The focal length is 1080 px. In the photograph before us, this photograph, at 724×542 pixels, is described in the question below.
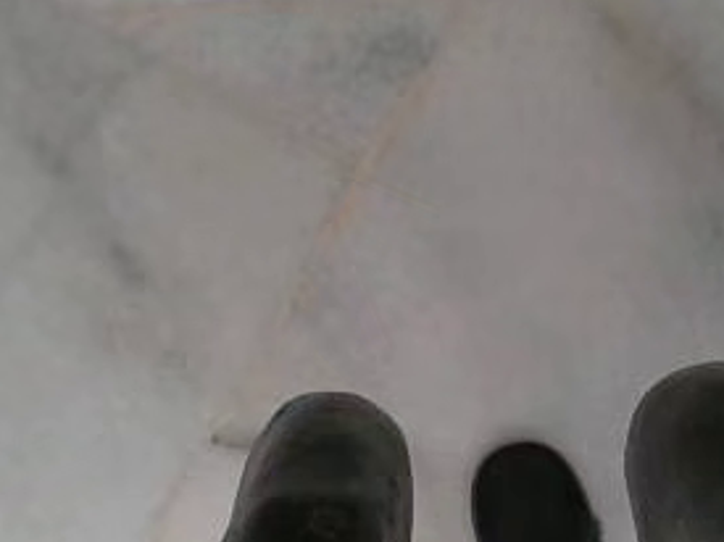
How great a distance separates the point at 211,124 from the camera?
2.163 feet

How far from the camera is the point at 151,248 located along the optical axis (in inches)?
25.84

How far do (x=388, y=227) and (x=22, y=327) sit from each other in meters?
0.23

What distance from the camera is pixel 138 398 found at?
2.126ft

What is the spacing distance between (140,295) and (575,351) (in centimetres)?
26.1

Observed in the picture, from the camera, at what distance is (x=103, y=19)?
67.4cm

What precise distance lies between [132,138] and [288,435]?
59.3 centimetres

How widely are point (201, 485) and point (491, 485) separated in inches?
6.82

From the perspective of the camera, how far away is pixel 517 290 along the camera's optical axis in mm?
628

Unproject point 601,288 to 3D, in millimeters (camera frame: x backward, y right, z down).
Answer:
(-623, 141, 11)

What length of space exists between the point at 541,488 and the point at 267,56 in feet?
0.99

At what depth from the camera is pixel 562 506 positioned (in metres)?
0.60

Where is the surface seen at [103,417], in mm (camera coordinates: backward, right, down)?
(-649, -155, 89)

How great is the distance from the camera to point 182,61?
0.67 meters

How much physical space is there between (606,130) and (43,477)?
39.6cm

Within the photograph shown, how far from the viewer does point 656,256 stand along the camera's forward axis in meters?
0.62

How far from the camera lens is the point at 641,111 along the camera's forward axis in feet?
2.07

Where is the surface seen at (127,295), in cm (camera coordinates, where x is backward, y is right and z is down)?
(-65.5, -14.0, 1.7)
